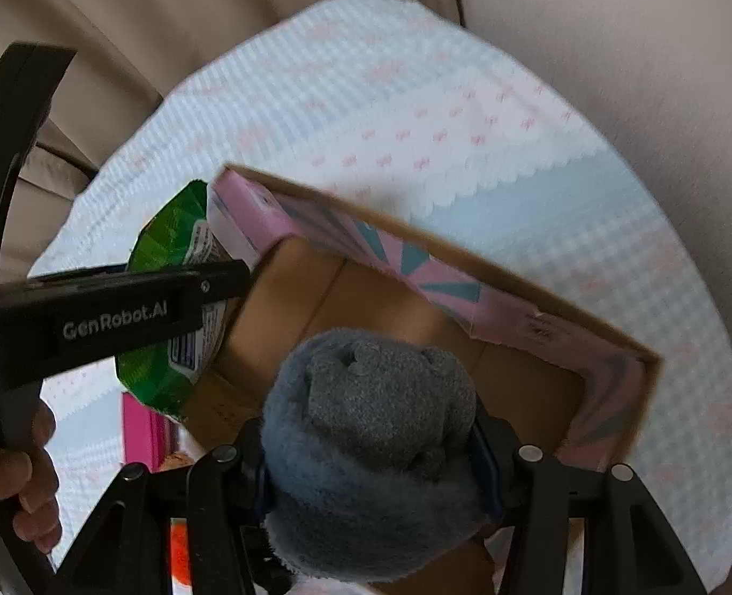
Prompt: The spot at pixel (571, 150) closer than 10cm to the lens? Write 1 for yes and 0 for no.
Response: 0

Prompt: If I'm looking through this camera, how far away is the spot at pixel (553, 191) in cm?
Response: 24.8cm

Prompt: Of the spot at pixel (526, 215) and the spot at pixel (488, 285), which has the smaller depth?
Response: The spot at pixel (488, 285)

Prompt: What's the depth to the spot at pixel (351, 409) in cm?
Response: 7.9cm

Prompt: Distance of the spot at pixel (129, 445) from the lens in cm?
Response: 28.4cm

